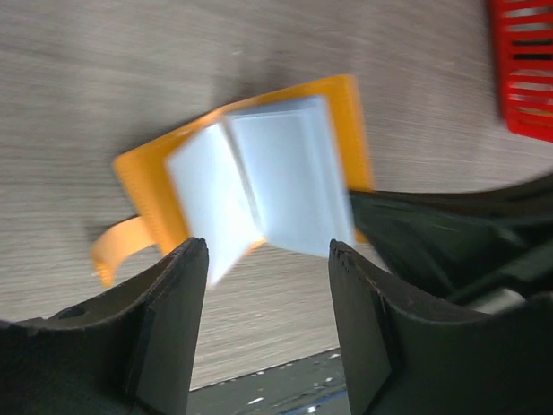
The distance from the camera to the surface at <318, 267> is 0.31m.
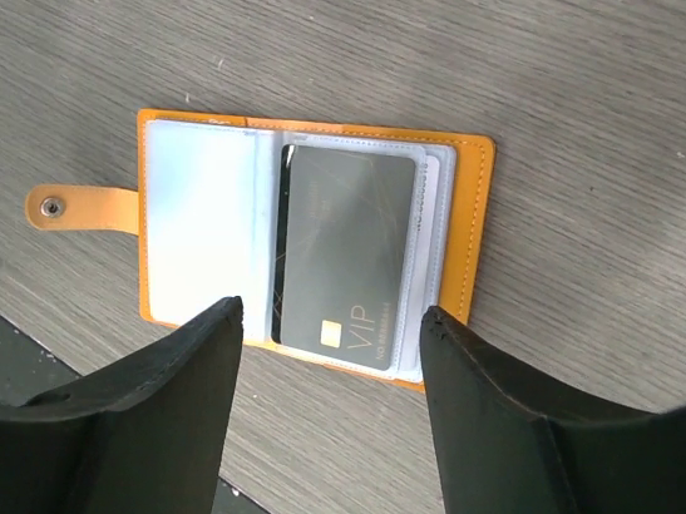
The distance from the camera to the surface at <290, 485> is 0.24m.
